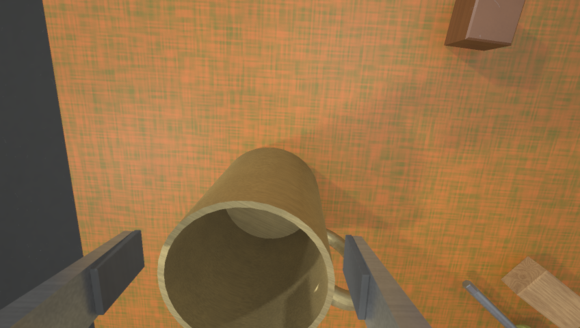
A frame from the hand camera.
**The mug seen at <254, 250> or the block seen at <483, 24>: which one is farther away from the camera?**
The mug.

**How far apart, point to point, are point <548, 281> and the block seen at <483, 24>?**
Approx. 7.9in.

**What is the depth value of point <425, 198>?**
Approx. 8.9in.

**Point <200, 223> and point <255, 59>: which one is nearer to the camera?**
Point <200, 223>.

